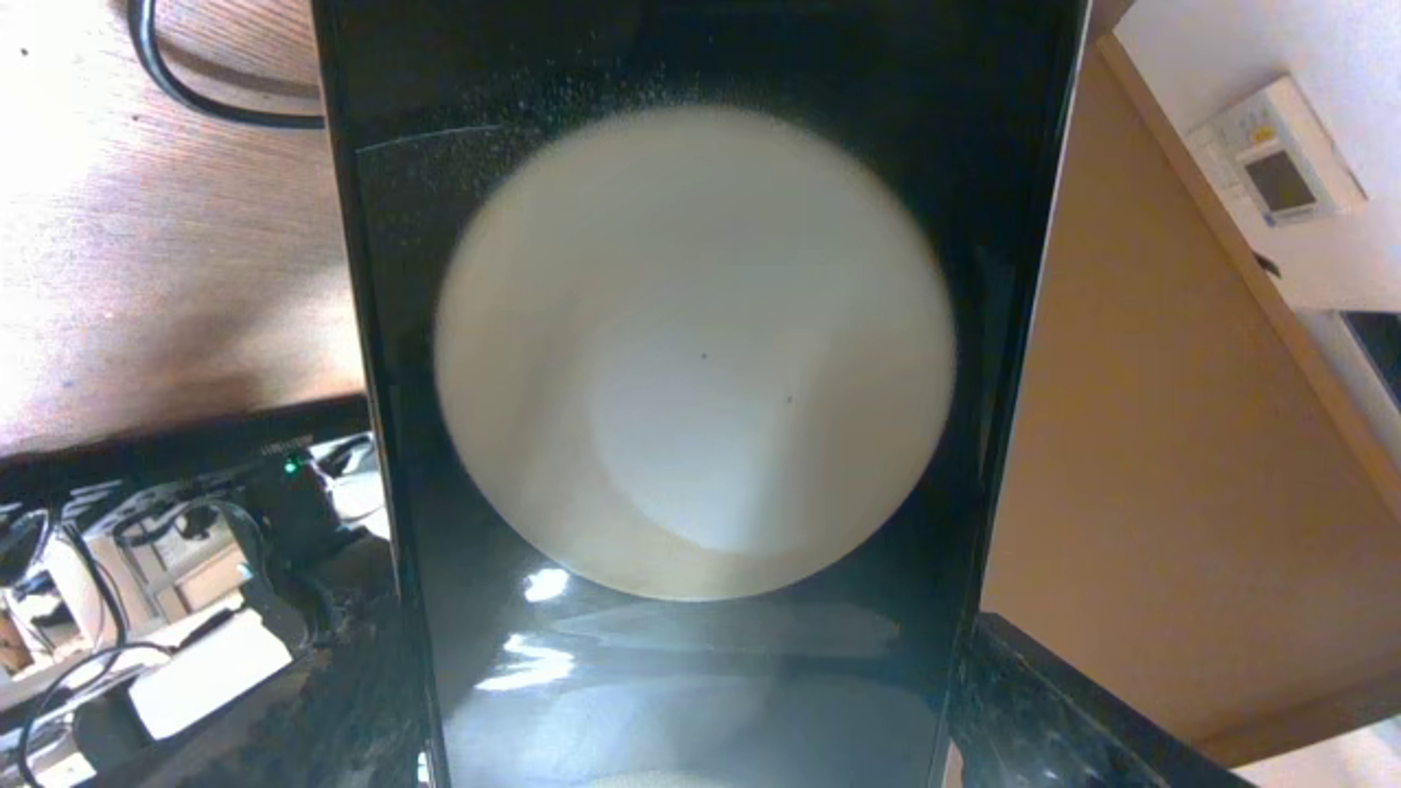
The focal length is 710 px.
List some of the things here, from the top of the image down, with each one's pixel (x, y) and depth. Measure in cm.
black cable: [165, 77], 16.8 cm
white wall thermostat: [1268, 149], 60.9 cm
brown wooden panel: [160, 261], 25.3 cm
brown wooden panel: [1185, 519], 80.9 cm

